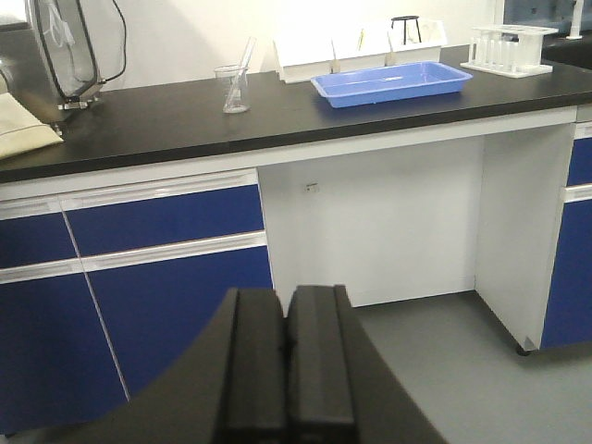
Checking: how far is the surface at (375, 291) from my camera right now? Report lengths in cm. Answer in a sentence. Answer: The camera is separated from the surface at (375, 291) by 150 cm.
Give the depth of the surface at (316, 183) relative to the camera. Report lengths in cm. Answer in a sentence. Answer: In this image, the depth of the surface at (316, 183) is roughly 133 cm.
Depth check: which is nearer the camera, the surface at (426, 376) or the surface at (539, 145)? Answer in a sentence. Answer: Of the surface at (426, 376) and the surface at (539, 145), the shallower in depth is the surface at (539, 145).
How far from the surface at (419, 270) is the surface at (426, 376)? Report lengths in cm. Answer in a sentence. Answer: Between the surface at (426, 376) and the surface at (419, 270), the distance is 35 cm.
